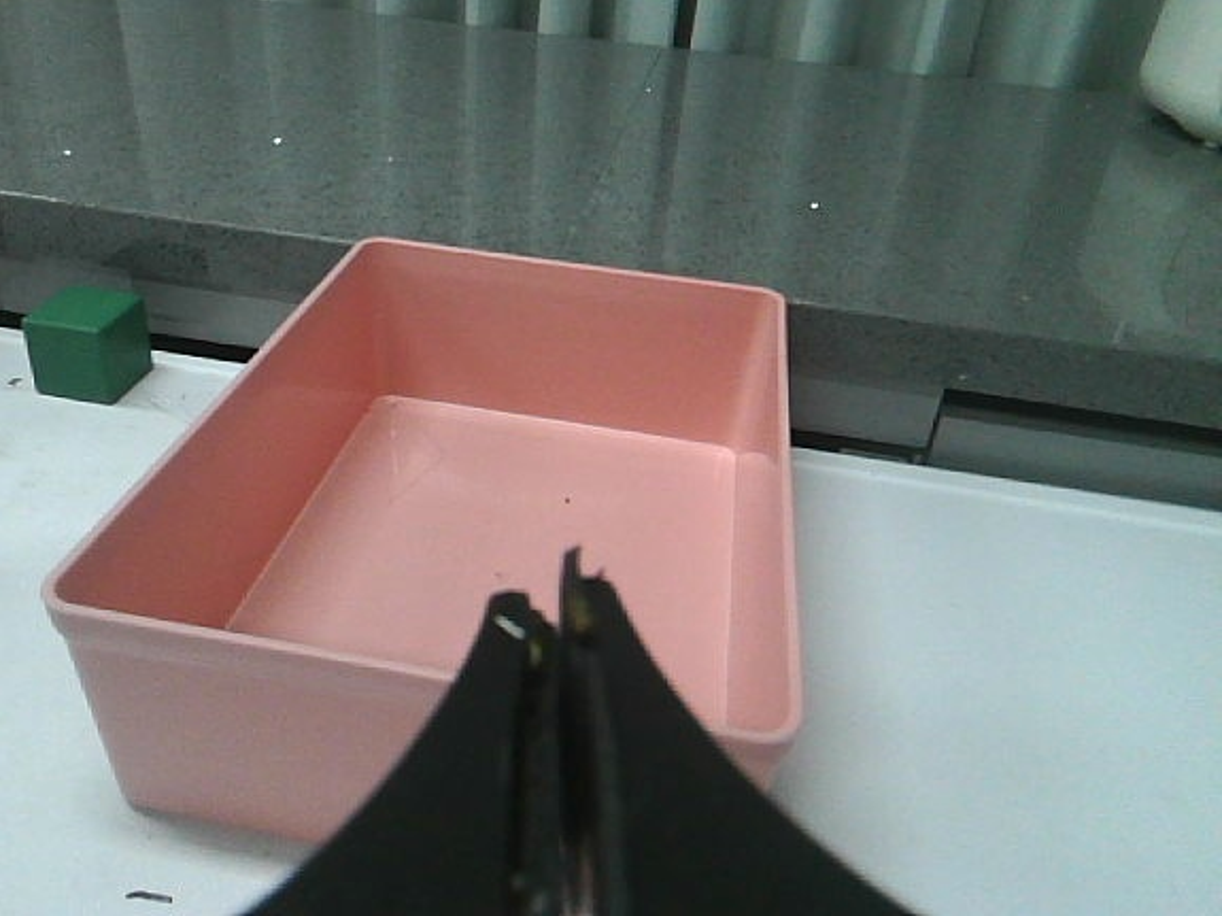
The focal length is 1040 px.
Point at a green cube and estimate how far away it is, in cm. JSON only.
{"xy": [86, 336], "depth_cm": 58.9}
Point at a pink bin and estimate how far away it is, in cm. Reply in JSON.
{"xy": [464, 415], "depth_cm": 61.4}
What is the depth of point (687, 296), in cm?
56.4
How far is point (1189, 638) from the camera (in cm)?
49.3
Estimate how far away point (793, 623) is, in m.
0.335
